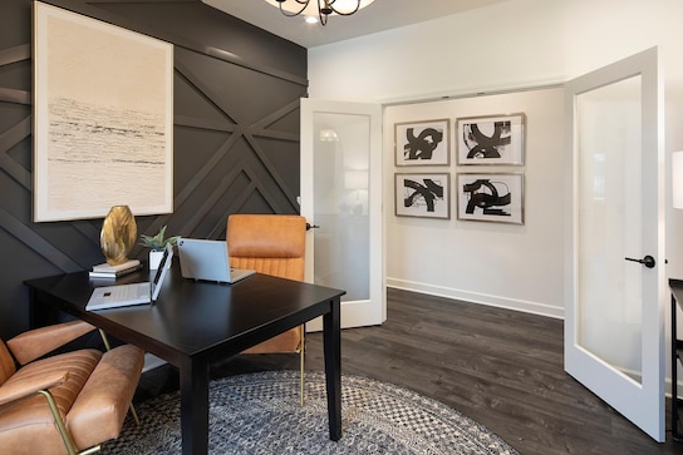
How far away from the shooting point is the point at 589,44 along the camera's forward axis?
288 centimetres

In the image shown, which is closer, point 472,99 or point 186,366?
point 186,366

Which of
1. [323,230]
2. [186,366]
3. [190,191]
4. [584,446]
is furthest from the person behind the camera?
[323,230]

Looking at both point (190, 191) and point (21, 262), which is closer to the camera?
point (21, 262)

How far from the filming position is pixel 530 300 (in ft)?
14.0

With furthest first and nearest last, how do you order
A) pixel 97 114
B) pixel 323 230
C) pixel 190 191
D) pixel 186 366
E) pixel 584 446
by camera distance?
pixel 323 230, pixel 190 191, pixel 97 114, pixel 584 446, pixel 186 366

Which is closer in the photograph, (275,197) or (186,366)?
(186,366)

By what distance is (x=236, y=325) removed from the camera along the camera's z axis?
5.19ft

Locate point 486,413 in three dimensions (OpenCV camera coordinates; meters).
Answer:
(0.83, 1.07, 2.36)

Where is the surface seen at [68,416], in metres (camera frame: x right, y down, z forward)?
(-0.98, 0.68, 1.45)

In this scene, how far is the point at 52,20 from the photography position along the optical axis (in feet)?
7.62

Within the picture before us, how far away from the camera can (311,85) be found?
4.28 metres

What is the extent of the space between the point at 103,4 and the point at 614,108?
3.22 m

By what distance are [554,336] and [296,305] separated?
2750 millimetres

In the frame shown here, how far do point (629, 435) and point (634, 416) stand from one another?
13cm

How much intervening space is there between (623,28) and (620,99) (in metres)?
0.66

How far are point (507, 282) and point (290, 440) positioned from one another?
3144mm

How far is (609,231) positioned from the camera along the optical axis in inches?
101

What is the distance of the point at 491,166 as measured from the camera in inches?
176

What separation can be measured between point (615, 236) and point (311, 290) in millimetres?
1892

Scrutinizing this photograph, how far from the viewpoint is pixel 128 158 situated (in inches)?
107

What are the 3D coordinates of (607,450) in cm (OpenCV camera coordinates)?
(131, 110, 203)

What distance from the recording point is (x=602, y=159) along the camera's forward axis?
2603 millimetres
